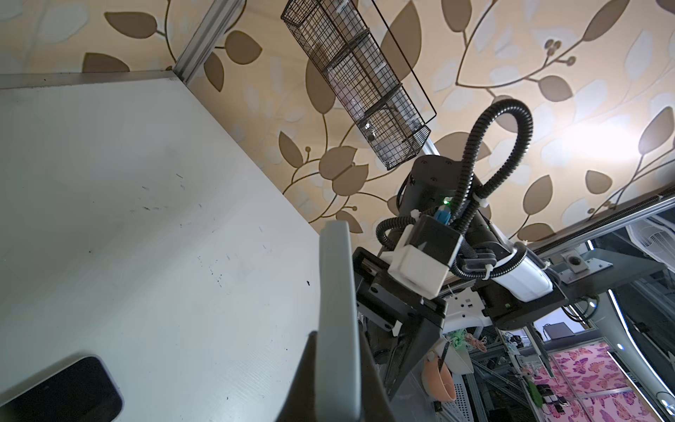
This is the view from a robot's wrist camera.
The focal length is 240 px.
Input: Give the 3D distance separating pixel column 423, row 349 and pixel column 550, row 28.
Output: 67.9 cm
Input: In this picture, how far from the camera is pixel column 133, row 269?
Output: 33.6 cm
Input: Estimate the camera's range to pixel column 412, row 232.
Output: 16.8 cm
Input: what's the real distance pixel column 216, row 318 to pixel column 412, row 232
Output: 37.3 cm
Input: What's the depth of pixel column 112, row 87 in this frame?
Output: 44.5 cm
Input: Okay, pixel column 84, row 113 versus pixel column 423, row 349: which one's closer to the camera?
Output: pixel column 423, row 349
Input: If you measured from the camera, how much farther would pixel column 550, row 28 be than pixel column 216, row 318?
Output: 10.8 cm
